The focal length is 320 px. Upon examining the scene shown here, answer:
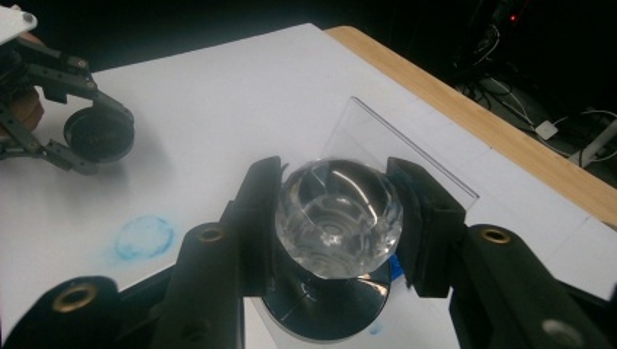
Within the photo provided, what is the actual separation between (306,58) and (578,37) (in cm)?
157.1

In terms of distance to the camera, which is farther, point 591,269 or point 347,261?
point 591,269

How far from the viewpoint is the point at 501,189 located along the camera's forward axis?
347 millimetres

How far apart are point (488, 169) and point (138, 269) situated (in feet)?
1.235

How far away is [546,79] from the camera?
5.300 ft

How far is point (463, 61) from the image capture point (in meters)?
1.756

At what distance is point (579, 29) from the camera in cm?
139.3

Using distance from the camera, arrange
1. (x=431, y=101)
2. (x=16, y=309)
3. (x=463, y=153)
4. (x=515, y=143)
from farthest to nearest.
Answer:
(x=431, y=101)
(x=515, y=143)
(x=463, y=153)
(x=16, y=309)

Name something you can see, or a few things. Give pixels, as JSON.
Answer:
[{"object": "clear faceted knob", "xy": [338, 211]}]

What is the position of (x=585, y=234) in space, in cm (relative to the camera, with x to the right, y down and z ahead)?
(27.8, 6.1, 31.4)

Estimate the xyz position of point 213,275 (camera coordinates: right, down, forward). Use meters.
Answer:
(-0.018, 0.019, 0.059)

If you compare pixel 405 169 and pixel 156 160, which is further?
pixel 156 160

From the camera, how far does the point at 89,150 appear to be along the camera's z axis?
0.274 metres

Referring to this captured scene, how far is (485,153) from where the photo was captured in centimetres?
38.5

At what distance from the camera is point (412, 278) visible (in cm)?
8.4

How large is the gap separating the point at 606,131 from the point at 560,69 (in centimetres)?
41.2

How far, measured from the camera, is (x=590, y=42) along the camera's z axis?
135.7 centimetres

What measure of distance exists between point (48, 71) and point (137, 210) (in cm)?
14.2
